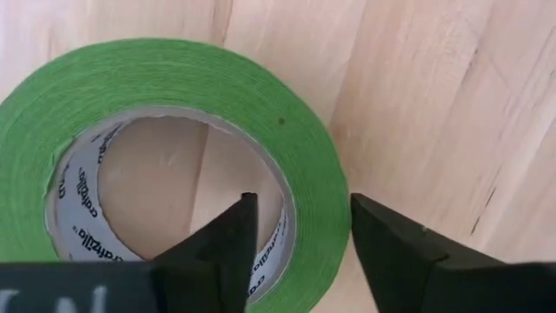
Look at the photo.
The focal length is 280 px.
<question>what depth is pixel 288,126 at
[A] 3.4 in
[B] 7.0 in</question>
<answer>[A] 3.4 in</answer>
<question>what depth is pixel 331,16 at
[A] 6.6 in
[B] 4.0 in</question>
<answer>[B] 4.0 in</answer>
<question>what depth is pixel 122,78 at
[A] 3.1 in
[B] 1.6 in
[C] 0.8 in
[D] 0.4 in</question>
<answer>[A] 3.1 in</answer>
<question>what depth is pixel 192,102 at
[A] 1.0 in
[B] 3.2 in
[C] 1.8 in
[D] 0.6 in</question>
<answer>[B] 3.2 in</answer>
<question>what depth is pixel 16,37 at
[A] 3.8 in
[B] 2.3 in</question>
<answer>[A] 3.8 in</answer>
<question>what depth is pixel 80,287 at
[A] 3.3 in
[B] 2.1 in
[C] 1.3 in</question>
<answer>[C] 1.3 in</answer>
